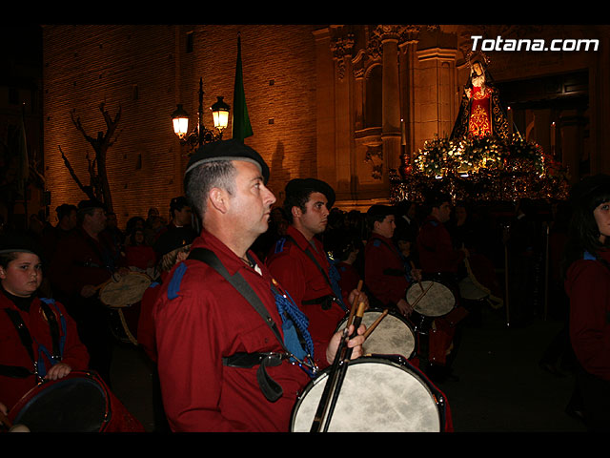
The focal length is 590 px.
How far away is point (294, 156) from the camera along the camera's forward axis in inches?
864

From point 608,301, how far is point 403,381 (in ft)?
5.45

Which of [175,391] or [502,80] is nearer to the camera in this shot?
[175,391]

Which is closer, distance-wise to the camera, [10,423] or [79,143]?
[10,423]

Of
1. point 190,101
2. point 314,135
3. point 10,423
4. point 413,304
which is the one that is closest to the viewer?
point 10,423

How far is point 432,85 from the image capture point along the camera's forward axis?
16297 mm

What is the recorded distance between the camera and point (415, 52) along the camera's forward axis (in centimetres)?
1650

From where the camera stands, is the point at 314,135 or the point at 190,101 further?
the point at 190,101

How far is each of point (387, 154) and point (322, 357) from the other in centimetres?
1481

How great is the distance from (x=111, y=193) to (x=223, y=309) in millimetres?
31851

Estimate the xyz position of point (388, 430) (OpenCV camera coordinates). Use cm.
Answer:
(32, 78, 228)

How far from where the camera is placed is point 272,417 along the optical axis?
2.11 meters

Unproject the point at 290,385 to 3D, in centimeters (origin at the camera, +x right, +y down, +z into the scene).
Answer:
(-6, 59, 221)

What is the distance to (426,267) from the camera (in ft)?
27.0

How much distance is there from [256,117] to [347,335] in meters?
21.8

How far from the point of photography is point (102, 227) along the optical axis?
7.45 metres

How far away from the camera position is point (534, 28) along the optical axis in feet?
48.3

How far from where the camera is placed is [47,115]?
3775 cm

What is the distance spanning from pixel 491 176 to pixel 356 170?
7447 millimetres

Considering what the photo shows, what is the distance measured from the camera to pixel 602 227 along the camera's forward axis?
3506 millimetres

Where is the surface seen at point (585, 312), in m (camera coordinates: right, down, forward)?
(1.56, 0.46, 3.26)

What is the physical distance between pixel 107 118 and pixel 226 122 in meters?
16.1

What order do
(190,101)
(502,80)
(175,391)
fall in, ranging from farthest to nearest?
(190,101) → (502,80) → (175,391)
